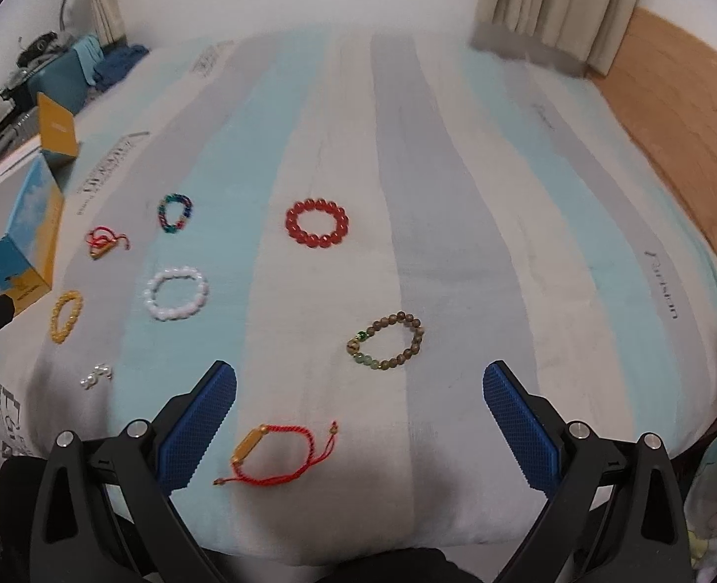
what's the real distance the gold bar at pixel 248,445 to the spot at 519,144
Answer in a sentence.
That's roughly 0.679 m.
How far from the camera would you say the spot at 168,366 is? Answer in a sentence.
It's about 0.243 m away.
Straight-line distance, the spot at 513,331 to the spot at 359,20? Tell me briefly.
1.151 m or so.
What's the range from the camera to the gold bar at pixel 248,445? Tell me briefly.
Somewhere near 0.216 m.
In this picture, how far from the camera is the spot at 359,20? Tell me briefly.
Looks like 0.784 m.
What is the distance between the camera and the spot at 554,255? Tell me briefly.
0.354 m from the camera.
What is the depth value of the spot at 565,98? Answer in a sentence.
The camera is 0.728 m from the spot at 565,98.
